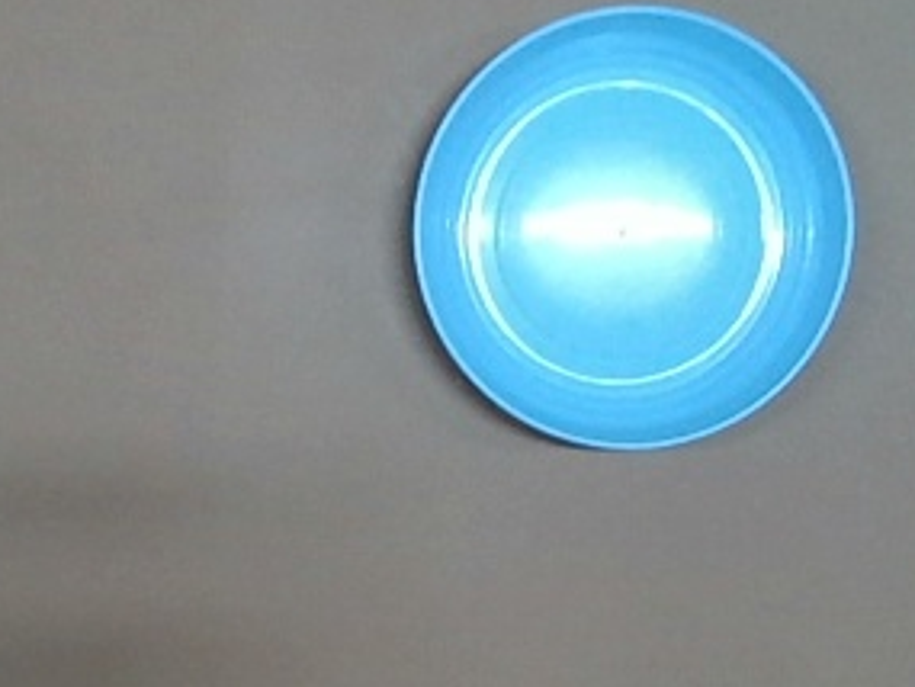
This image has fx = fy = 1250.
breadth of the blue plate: 0.197 metres
